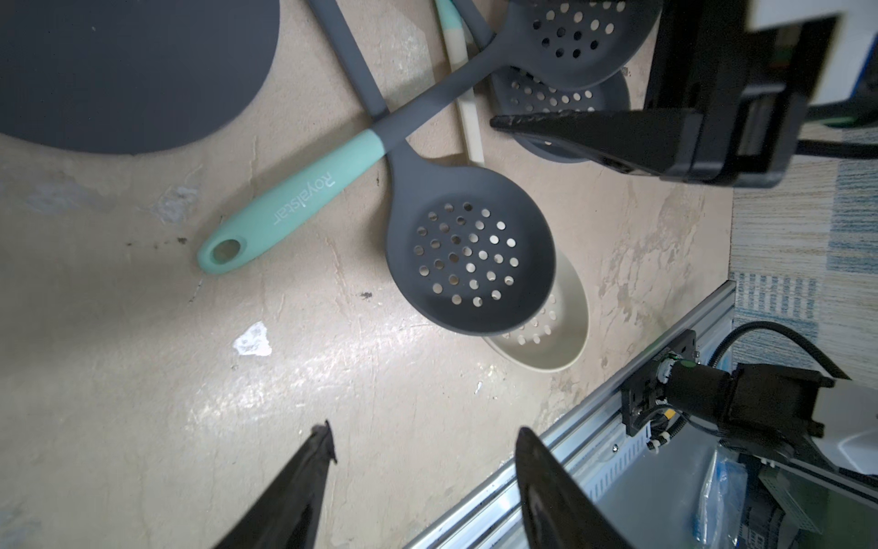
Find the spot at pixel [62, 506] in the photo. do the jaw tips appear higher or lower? The jaw tips are higher in the photo.
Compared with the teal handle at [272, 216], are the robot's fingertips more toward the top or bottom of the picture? The robot's fingertips are closer to the bottom edge than the teal handle at [272, 216].
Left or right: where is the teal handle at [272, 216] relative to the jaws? It's left for the teal handle at [272, 216].
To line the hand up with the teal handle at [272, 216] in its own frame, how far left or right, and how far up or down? Go 7.0 cm left and 4.3 cm up.
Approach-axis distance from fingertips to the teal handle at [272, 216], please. Around 7.5 cm forward.
